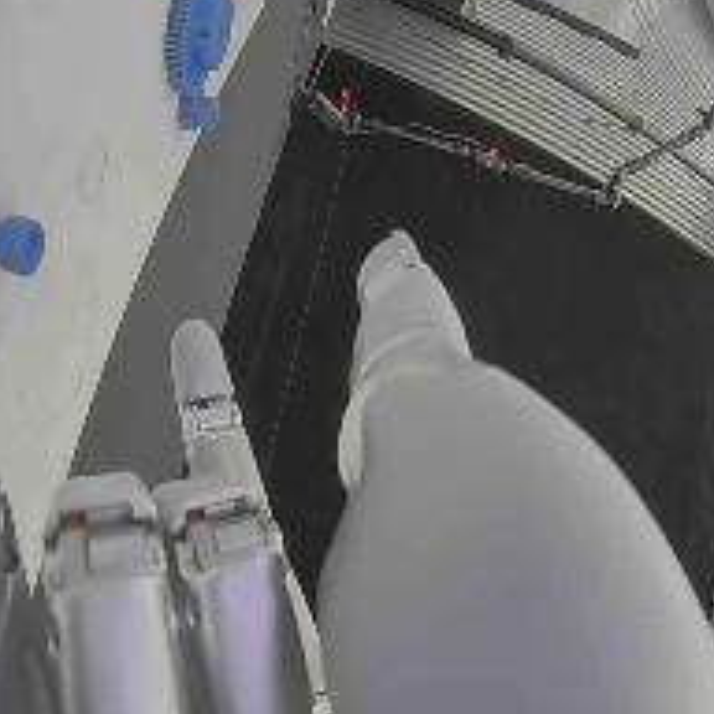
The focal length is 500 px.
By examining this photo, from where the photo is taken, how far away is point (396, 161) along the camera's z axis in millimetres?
1092

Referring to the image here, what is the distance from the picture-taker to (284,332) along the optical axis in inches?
37.62

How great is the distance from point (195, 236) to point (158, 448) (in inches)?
6.05

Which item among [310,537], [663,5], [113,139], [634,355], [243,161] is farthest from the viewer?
[663,5]

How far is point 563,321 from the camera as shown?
1091 millimetres

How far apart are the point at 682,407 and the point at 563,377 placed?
38.5cm

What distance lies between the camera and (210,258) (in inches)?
18.49

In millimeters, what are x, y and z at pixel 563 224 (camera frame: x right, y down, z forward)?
(498, -263, 1150)

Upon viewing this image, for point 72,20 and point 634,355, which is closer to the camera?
point 72,20

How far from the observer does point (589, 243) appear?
1.157 metres

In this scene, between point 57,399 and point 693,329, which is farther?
point 693,329

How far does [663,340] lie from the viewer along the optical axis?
115.2 centimetres

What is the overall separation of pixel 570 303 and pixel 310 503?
0.696 meters

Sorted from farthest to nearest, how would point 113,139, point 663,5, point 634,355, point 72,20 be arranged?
point 663,5 > point 634,355 > point 113,139 > point 72,20

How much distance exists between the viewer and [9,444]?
167 millimetres

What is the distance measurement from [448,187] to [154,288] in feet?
2.927

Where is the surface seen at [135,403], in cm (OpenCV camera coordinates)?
(-15.9, 2.5, 33.9)

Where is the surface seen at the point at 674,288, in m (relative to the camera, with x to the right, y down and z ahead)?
(0.855, -0.165, 1.199)

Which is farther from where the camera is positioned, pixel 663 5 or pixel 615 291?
pixel 663 5

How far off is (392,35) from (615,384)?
849mm

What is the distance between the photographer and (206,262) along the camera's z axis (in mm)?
456

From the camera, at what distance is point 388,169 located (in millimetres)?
1084

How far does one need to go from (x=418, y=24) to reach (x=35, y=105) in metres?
1.227
